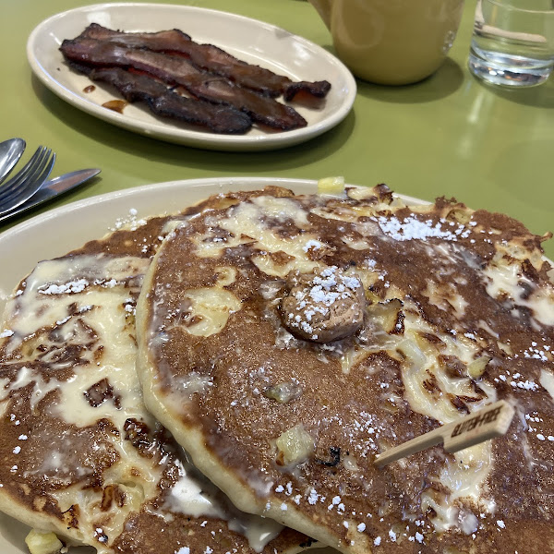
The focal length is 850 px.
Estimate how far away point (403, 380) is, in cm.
37.4
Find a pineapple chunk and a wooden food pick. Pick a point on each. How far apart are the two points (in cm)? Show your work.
Pineapple chunk: at (295, 446), depth ~ 34.7 cm
Wooden food pick: at (457, 433), depth ~ 30.4 cm
Gap across the image ~ 5.9 cm
Depth gap = 34.7 - 30.4 = 4.3 cm
Distance = sqrt(gap across the image**2 + depth gap**2) = sqrt(5.9**2 + 4.3**2) = 7.3 cm
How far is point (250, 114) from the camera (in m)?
0.590
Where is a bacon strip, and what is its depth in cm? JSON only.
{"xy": [210, 60], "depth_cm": 65.1}
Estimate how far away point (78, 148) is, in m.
0.563
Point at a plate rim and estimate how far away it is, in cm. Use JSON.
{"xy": [192, 135], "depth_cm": 54.0}
